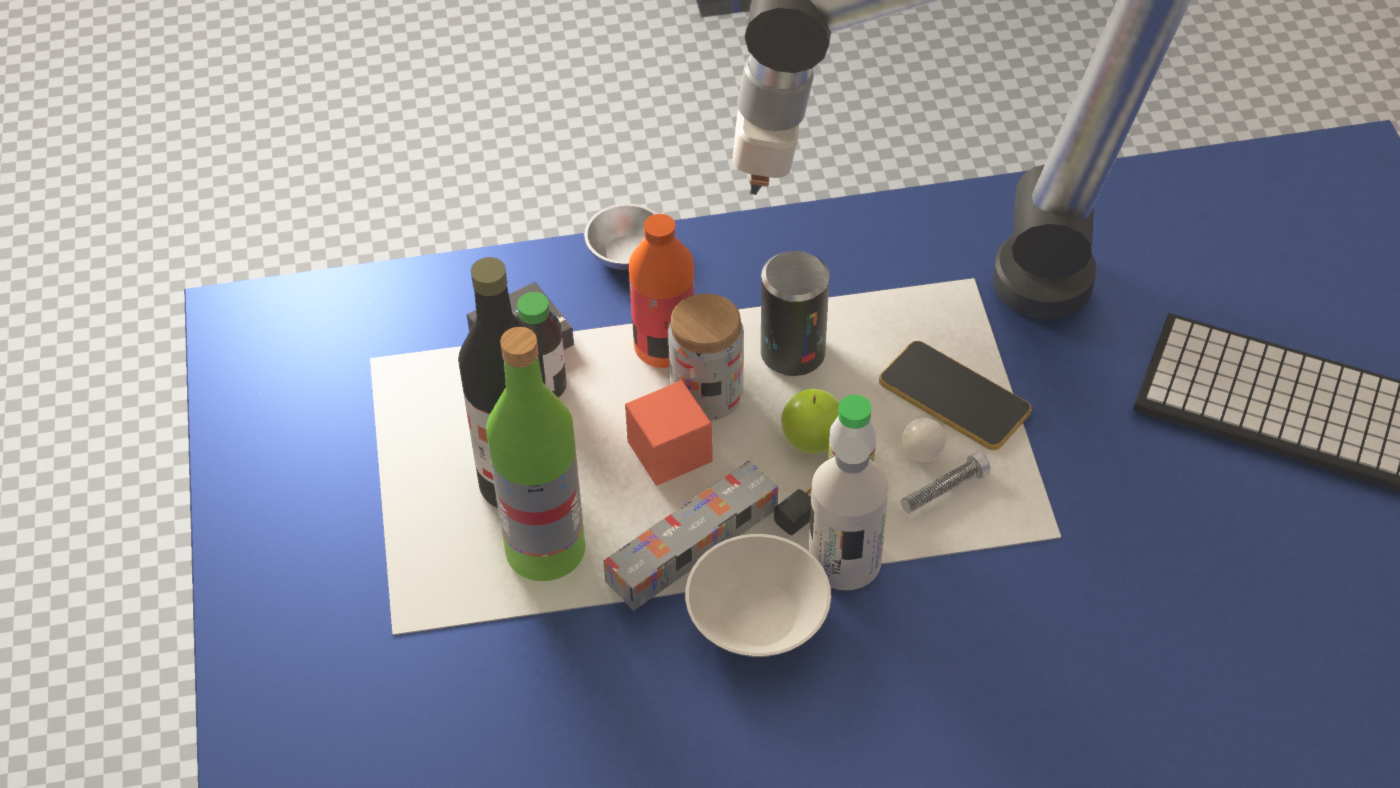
**Question:** Depth estimate for the plug at 794,511, please.
**Answer:** 1.91 m

**Question:** Where along the depth axis is the box at 690,534, counting from the camera?
**Answer:** 1.88 m

**Question:** Depth of the bowl at 758,595 from the viewer?
**Answer:** 1.88 m

**Question:** Can you tell me which is farther away, pixel 778,740 or pixel 1336,227?
**Answer:** pixel 1336,227

